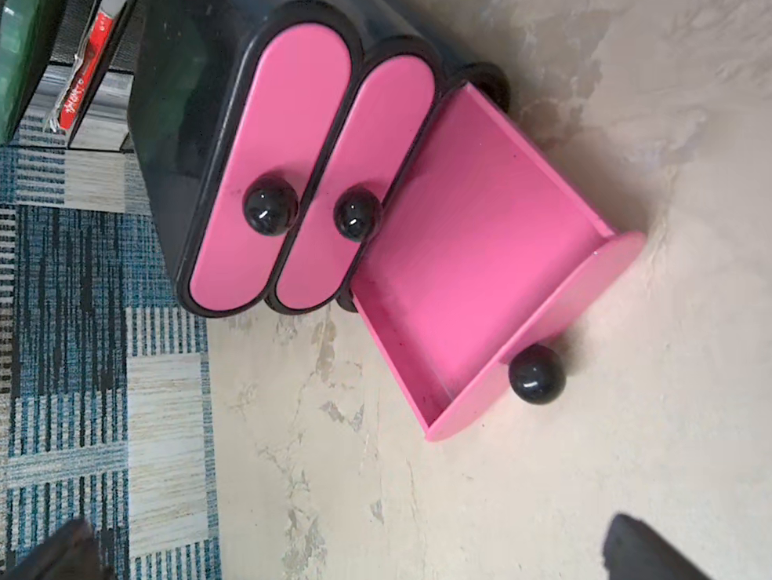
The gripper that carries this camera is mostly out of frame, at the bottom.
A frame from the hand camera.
What's the sideways correction so the jaws line up with the shiny black ball knob at column 534, row 370 (centimetres)? Answer: 10.0 centimeters right, approximately.
camera to the shiny black ball knob at column 534, row 370 distance pls
I need it in centimetres. Answer: Its depth is about 29.2 centimeters.
